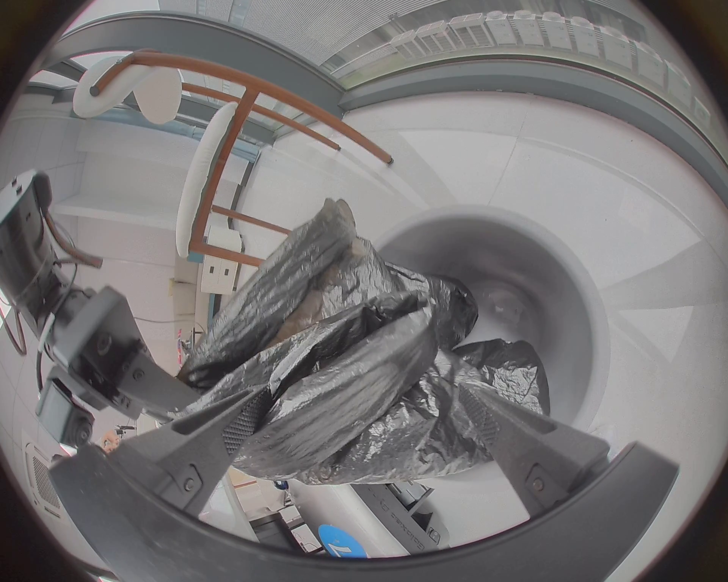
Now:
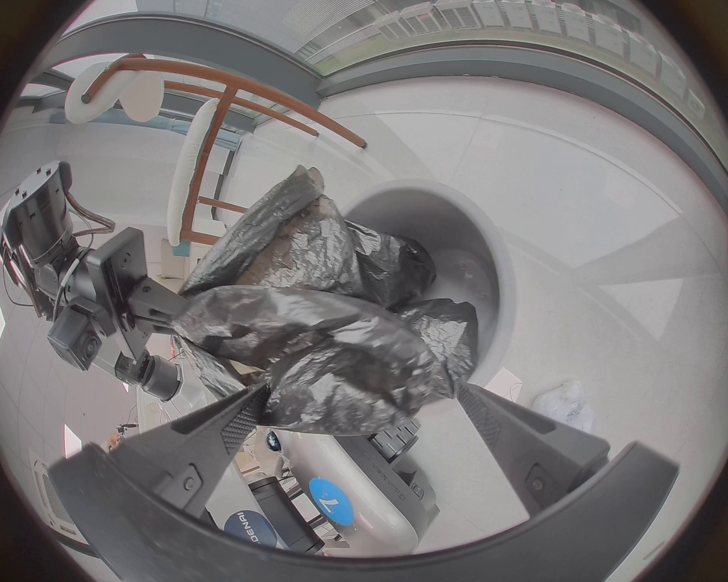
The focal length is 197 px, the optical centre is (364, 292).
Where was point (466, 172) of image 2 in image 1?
[504, 197]
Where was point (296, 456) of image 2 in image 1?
[305, 498]
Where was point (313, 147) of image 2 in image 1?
[334, 163]
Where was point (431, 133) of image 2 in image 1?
[464, 152]
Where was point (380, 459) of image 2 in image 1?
[397, 504]
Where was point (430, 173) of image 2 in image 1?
[464, 195]
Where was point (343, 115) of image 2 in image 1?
[366, 130]
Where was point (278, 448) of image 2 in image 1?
[285, 487]
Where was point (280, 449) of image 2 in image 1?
[286, 488]
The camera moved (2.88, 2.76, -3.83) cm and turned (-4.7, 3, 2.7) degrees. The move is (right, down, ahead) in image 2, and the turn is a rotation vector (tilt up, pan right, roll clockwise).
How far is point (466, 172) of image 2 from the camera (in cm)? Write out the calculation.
Same point in image 1: (504, 197)
Lens distortion: too large to triangulate
Estimated depth ≈ 32.2 cm
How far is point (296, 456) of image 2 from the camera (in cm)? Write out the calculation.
Same point in image 1: (305, 498)
Lens distortion: too large to triangulate
Estimated depth ≈ 27.9 cm
